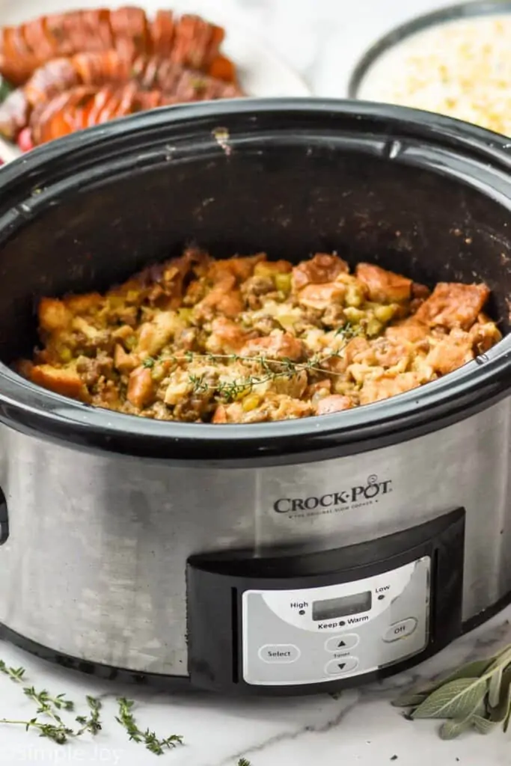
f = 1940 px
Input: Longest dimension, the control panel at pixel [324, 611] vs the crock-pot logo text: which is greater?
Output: control panel
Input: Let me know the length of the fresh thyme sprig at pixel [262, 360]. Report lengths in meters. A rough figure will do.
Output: 0.12
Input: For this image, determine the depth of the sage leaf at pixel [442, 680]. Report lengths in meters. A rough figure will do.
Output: 1.01
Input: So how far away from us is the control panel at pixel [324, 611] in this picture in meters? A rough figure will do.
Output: 0.95
